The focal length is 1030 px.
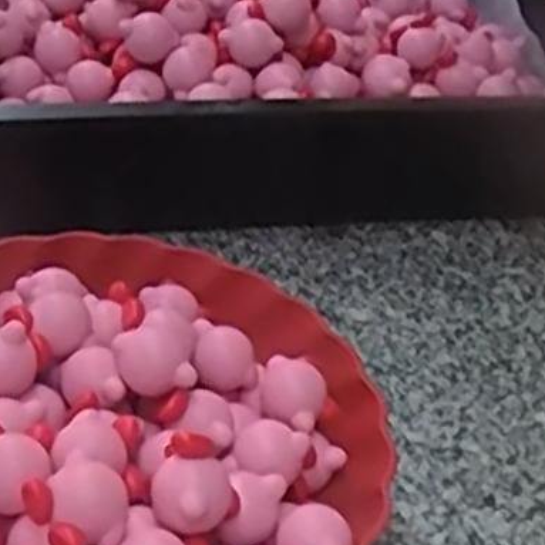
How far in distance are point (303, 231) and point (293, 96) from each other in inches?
3.28

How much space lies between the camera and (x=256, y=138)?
0.567 metres

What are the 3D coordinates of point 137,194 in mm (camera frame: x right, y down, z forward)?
(-75, -43, 569)

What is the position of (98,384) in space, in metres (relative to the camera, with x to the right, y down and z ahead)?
(-0.072, 0.047, 0.429)

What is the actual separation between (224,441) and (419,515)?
0.347 ft

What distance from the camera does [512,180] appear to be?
2.109ft

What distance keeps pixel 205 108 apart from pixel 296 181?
8.5 cm

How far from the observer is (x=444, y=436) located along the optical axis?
51.5cm

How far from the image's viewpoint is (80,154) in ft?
1.764

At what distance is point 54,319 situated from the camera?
0.449 m

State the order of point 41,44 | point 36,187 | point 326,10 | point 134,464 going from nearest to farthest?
point 134,464 → point 36,187 → point 41,44 → point 326,10

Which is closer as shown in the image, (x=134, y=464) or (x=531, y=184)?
(x=134, y=464)

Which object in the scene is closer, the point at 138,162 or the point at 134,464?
the point at 134,464

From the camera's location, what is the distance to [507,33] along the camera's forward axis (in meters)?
0.744

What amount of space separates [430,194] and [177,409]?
27.6 cm

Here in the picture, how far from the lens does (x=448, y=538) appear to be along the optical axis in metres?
0.467

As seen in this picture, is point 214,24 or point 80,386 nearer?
point 80,386

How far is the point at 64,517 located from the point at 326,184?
1.019 feet

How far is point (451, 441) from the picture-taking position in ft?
1.683

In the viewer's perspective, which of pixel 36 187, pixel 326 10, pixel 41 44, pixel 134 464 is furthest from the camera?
pixel 326 10

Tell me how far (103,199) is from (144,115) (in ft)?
0.186

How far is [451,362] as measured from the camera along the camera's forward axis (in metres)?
0.559

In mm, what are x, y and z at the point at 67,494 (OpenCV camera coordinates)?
(-71, 77, 358)
